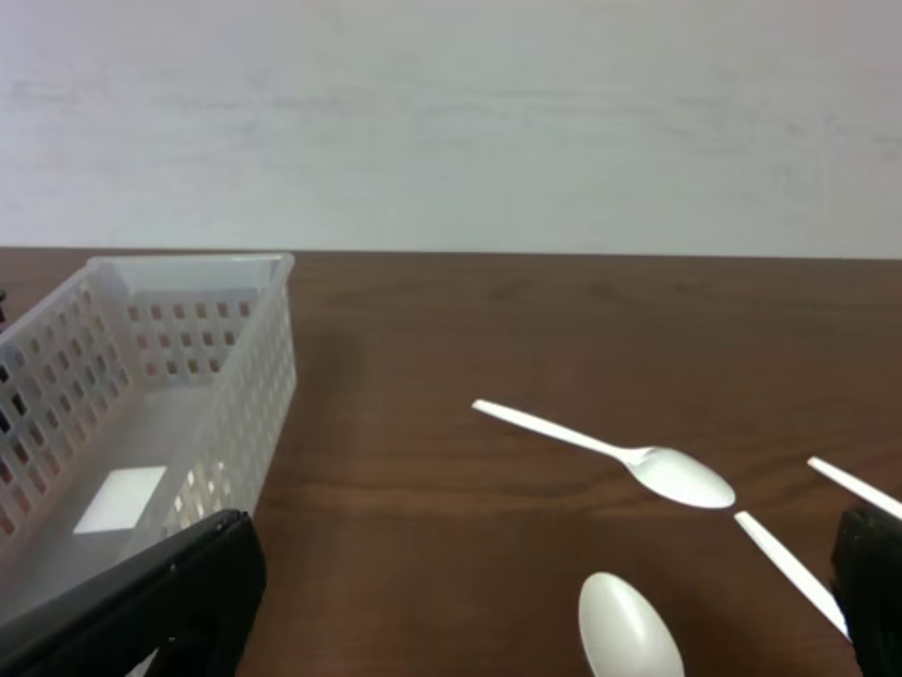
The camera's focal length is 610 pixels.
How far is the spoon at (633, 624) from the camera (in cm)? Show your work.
Real span ≈ 3.6 cm
Endpoints: (579, 624), (664, 624)
Apparent span = 664 - 579 = 85 px
Depth = focal length * real span / apparent span = 610 * 3.6 / 85 = 25.8 cm
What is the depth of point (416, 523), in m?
0.31
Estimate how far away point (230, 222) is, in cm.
59.8
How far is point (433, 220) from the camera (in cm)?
60.4
